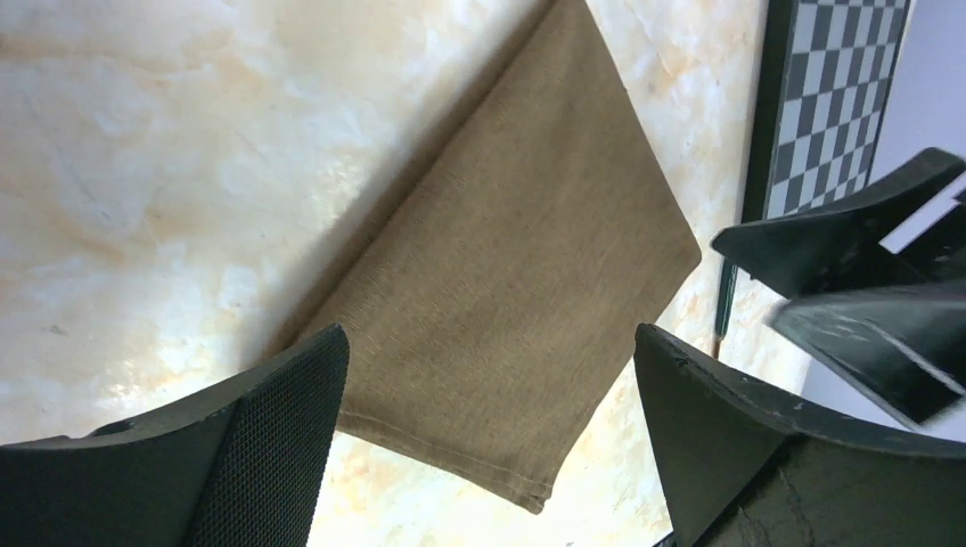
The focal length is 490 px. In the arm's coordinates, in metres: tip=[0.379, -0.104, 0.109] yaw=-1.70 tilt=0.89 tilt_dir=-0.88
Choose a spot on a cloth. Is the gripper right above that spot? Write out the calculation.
Cloth: pixel (531, 253)
Spot straight below the gripper: (358, 276)
Error right in the image ≈ 0.108 m
Error up in the image ≈ -0.006 m (measured parallel to the ground, though from here the point appears above the landing spot)
Image right, in the arm's axes = (cos(yaw), sin(yaw)) = (cos(-1.70), sin(-1.70)) = (-0.129, -0.992)
Image up, in the arm's axes = (-sin(yaw), cos(yaw)) = (0.992, -0.129)
Move = error right × image right + error up × image up = 0.108 × (-0.129, -0.992) + (-0.006) × (0.992, -0.129) = (-0.020, -0.106) m
Target = tip + move = (0.379, -0.104) + (-0.020, -0.106) = (0.359, -0.210) m
Distance to move = √((-0.020)² + (-0.106)²) = 0.108 m
Lined up (within 0.02 m)? 0.108 ≥ 0.02, so no
